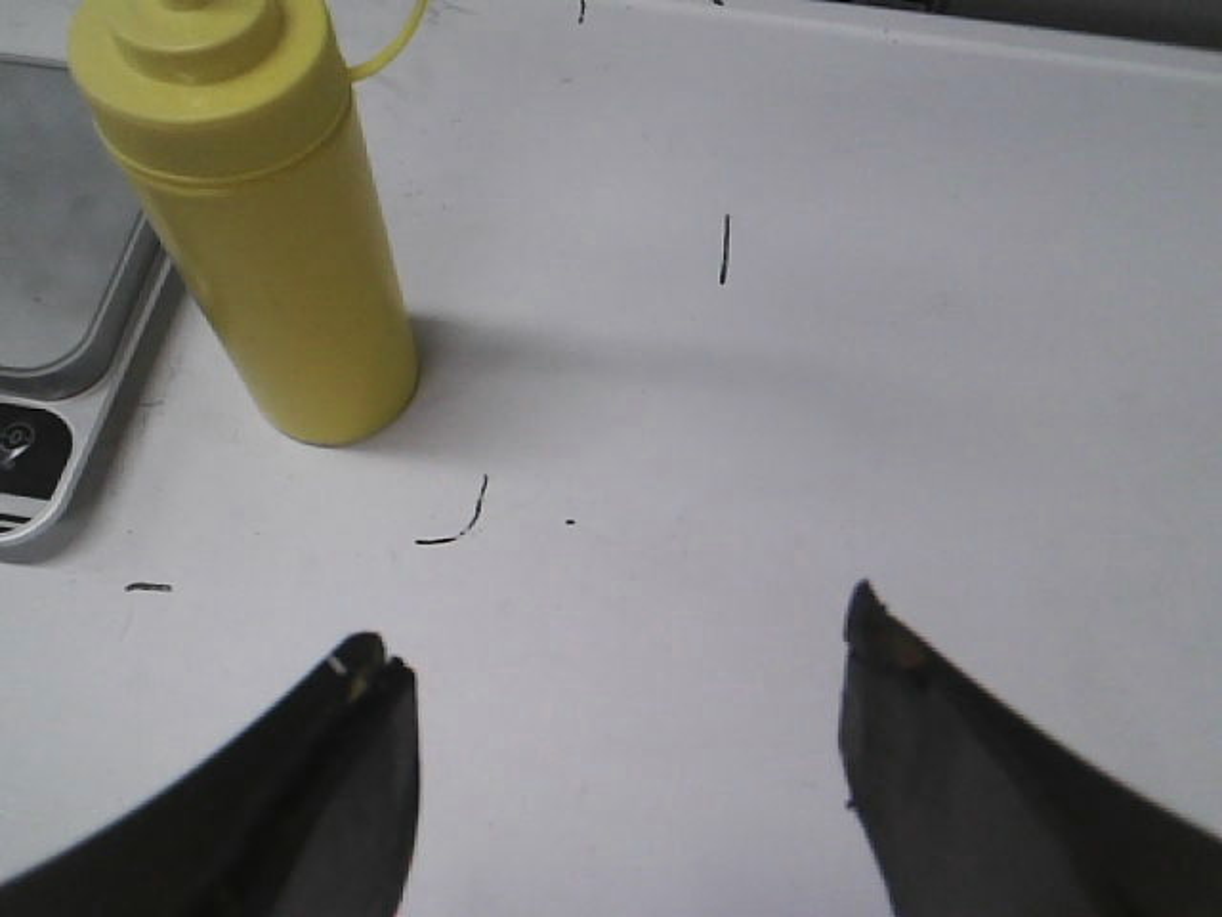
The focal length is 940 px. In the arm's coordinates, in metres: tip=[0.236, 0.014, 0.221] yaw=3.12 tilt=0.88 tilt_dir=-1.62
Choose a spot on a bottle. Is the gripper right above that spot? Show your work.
Bottle: pixel (222, 104)
Going straight down, the gripper lands at: (608, 867)
Gap right in the picture ~ -0.089 m
Gap up in the picture ~ 0.145 m
Picture right, in the arm's axes = (cos(yaw), sin(yaw)) = (cos(3.12), sin(3.12)) = (-1.000, 0.022)
Picture up, in the arm's axes = (-sin(yaw), cos(yaw)) = (-0.022, -1.000)
Move = gap right * picture right + gap up * picture up = -0.089 * (-1.000, 0.022) + 0.145 * (-0.022, -1.000) = (0.086, -0.147) m
New position = tip + move = (0.236, 0.014) + (0.086, -0.147) = (0.322, -0.133) m
Length of the move = sqrt(0.086**2 + (-0.147)**2) = 0.170 m
Lined up (within 0.02 m)? 0.170 >= 0.02, so no
